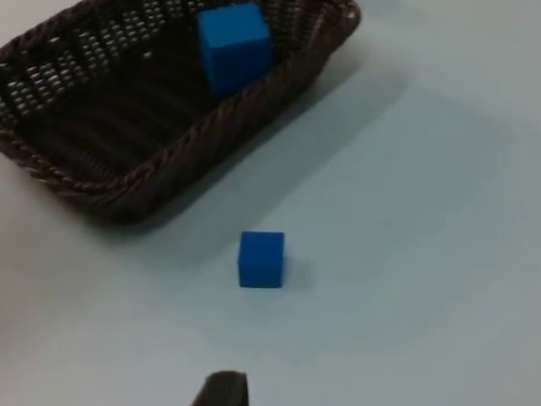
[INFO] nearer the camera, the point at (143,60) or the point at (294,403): The point at (294,403).
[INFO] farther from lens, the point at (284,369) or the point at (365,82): The point at (365,82).
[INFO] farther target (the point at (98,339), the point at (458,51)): The point at (458,51).
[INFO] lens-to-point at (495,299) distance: 46cm.
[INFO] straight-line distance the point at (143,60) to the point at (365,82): 20cm.
